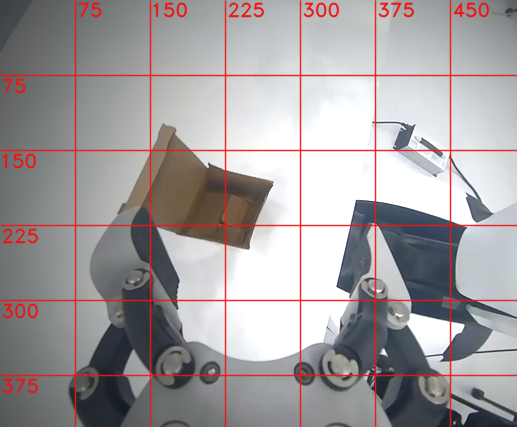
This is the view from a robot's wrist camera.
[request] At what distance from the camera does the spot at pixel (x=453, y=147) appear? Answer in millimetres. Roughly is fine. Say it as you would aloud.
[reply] One thousand two hundred six millimetres.
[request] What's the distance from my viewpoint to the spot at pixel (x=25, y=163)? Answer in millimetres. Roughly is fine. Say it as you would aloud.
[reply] Two hundred eighty-six millimetres.
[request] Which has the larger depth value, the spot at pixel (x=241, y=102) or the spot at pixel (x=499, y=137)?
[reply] The spot at pixel (x=499, y=137).
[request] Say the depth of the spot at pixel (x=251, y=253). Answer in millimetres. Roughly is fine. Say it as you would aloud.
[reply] Three hundred twenty-nine millimetres.
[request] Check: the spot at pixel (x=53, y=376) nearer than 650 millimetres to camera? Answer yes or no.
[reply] Yes.
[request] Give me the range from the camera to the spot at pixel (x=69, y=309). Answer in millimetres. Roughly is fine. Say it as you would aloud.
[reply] Two hundred seventy-eight millimetres.
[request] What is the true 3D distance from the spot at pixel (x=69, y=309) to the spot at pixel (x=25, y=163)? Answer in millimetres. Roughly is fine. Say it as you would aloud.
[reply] Two hundred eight millimetres.
